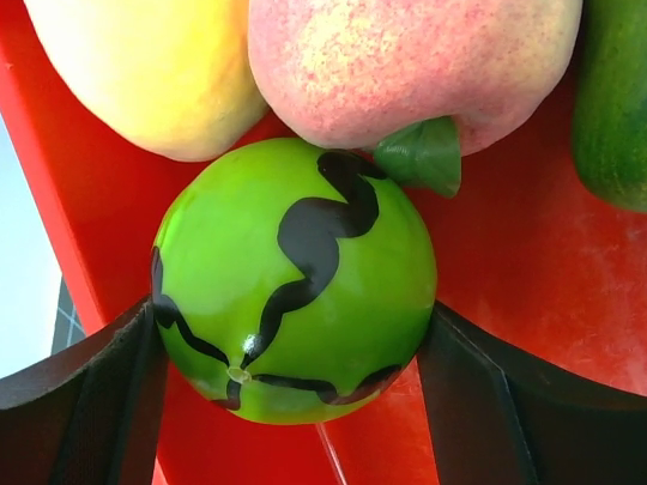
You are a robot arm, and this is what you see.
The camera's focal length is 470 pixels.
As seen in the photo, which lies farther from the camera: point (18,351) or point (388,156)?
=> The farther one is point (18,351).
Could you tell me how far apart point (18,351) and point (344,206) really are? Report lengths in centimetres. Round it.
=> ~33cm
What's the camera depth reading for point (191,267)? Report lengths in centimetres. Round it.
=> Around 11cm.
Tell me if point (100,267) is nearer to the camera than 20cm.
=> Yes.
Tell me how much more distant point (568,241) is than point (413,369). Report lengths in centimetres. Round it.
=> 6cm behind.
